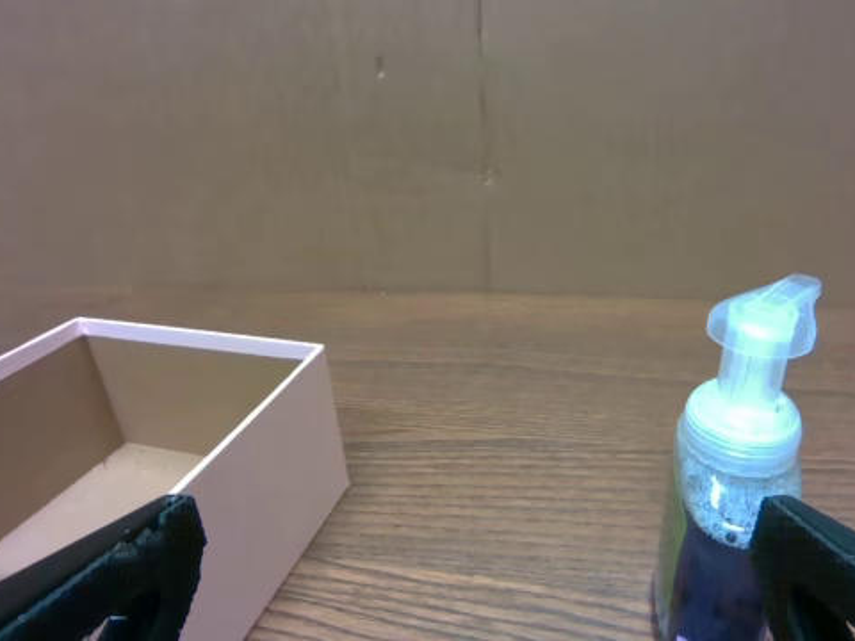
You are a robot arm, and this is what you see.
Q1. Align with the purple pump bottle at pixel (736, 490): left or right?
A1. right

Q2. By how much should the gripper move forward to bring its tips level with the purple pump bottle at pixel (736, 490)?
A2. 3.4 in

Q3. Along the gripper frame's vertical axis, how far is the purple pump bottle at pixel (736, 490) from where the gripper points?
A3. 2.6 in down

